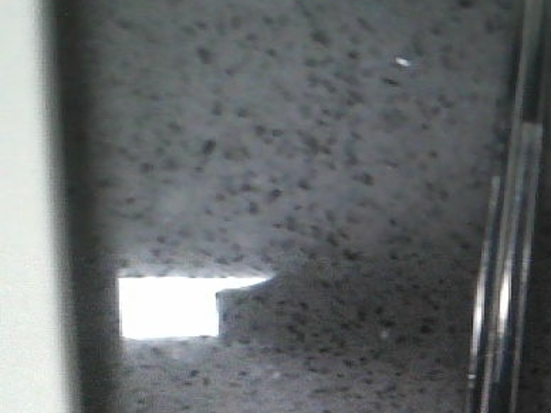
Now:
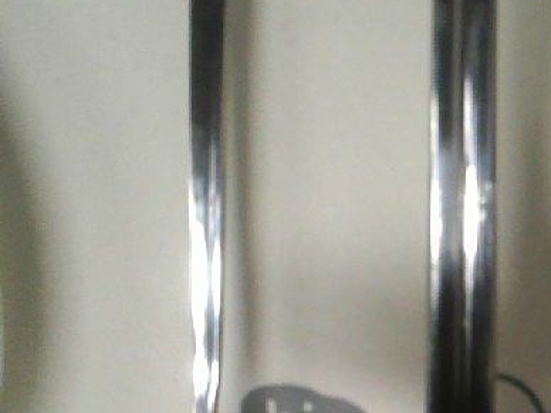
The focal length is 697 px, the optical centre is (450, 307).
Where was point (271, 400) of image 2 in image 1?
out of view
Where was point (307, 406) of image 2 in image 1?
out of view
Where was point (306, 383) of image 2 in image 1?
out of view
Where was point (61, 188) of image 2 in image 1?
out of view
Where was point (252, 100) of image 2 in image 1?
out of view
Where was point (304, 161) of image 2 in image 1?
out of view
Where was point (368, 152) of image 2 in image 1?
out of view
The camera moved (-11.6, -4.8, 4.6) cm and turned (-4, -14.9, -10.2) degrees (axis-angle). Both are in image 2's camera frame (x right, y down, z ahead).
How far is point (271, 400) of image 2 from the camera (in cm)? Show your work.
In image 1: out of view, so can't triangulate
Estimated depth ≈ 15.3 cm
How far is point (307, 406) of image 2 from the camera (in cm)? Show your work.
In image 1: out of view, so can't triangulate
Estimated depth ≈ 15.1 cm
